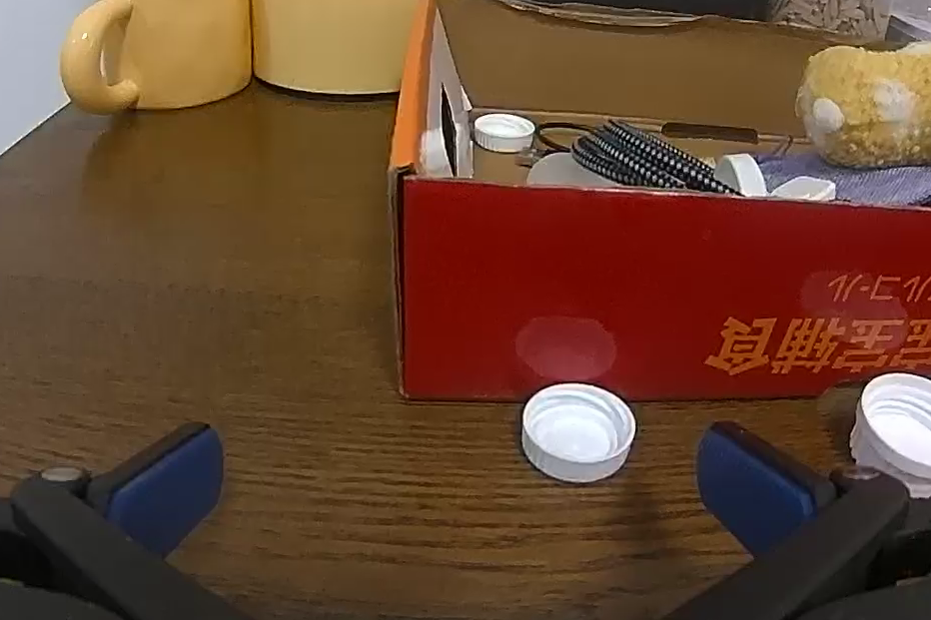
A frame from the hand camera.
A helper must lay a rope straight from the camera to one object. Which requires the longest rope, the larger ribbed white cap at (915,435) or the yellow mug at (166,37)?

The yellow mug

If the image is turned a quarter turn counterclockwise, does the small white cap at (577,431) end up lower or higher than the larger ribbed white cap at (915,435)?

Lower

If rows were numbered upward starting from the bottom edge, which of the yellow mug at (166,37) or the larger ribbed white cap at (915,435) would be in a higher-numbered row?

The yellow mug

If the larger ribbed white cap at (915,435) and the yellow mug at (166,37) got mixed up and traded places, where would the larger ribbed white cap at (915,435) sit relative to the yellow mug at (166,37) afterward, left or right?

Left

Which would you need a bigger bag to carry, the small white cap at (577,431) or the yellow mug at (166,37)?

The yellow mug

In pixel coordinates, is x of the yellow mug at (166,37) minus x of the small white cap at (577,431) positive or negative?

Negative

